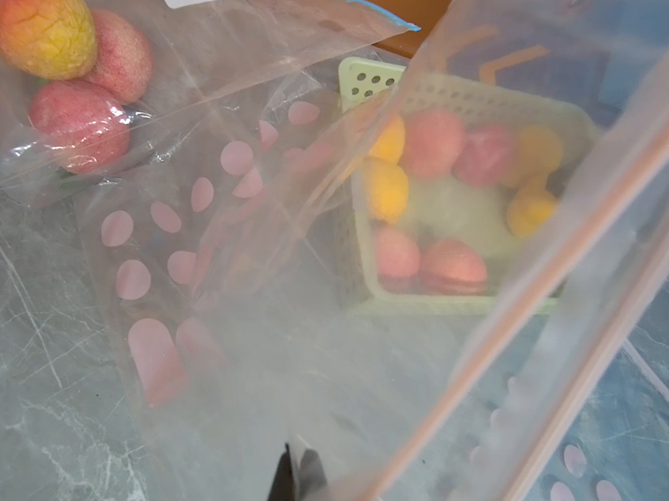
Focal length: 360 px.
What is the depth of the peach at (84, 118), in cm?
25.5
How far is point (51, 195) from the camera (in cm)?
28.9
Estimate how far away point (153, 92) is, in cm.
33.8
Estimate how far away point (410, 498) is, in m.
0.292
